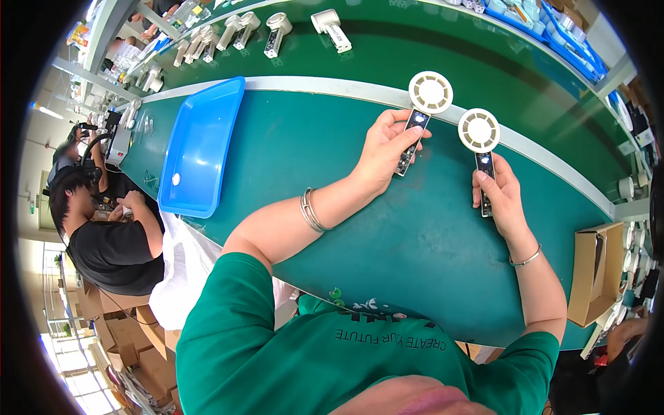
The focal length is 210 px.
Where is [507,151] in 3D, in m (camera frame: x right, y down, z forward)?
(0.283, -0.101, 0.278)

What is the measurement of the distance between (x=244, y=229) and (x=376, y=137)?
0.760ft

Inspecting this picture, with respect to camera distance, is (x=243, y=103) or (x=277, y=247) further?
(x=243, y=103)

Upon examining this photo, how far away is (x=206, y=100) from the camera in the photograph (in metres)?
0.42

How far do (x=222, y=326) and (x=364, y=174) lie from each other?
239mm

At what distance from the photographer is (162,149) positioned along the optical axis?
0.49 meters

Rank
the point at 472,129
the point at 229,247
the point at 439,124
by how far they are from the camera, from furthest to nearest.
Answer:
the point at 439,124 → the point at 229,247 → the point at 472,129

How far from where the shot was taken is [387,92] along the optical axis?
338 millimetres

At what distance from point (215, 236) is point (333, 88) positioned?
38.5 cm

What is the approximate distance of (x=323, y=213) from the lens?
0.29 metres

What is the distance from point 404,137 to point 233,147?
351 millimetres

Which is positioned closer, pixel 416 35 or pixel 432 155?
pixel 432 155

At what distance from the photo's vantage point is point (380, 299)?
1.026 feet

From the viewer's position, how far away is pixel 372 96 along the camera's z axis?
0.34 metres

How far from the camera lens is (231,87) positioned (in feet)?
1.27

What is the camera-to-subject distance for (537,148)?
27.0 centimetres

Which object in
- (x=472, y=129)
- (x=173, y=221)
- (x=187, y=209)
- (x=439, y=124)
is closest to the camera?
(x=472, y=129)

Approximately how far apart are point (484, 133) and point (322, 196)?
0.24 meters

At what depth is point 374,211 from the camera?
325mm

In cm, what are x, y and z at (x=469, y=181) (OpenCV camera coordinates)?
(20.0, -4.5, 29.6)

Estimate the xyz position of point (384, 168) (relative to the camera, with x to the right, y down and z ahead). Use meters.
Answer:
(0.051, -0.052, 0.261)

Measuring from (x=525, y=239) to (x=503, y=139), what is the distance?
0.18 metres

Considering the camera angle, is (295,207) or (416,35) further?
(416,35)
